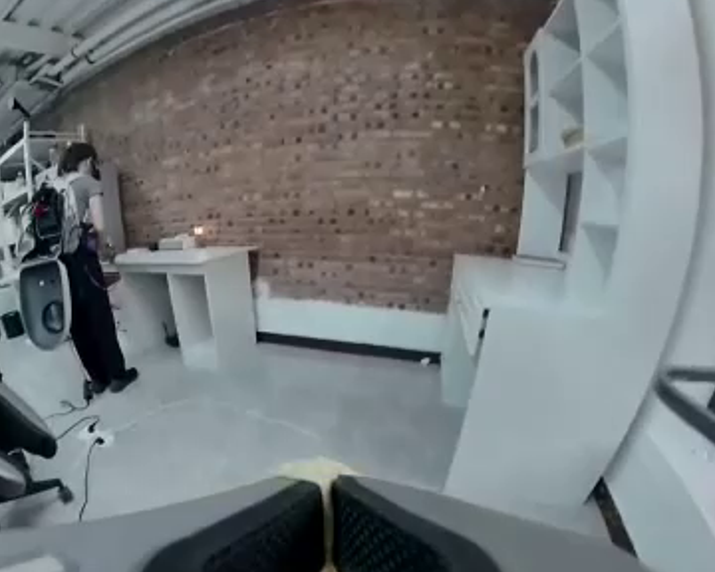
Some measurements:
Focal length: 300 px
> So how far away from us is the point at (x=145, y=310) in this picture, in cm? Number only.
197.1
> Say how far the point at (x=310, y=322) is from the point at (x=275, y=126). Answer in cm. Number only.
139.8
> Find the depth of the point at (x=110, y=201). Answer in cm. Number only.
214.0
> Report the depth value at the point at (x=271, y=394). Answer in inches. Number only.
61.4
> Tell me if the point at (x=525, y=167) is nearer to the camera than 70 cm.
nope
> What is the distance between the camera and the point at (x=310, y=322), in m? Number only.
2.178
